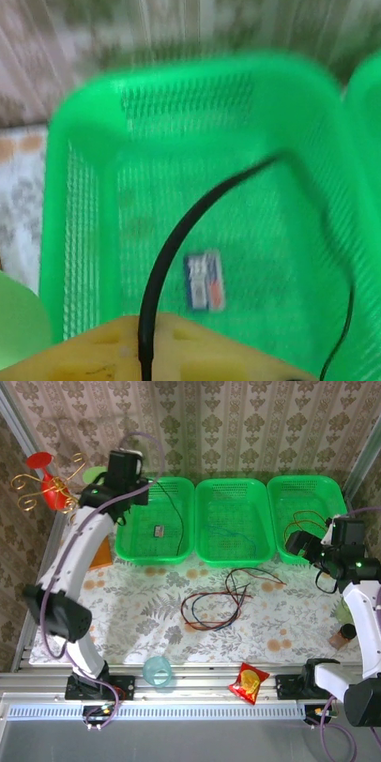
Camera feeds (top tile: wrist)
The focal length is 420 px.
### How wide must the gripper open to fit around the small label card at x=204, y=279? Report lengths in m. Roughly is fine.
0.04m

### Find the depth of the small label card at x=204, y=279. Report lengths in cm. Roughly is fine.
40cm

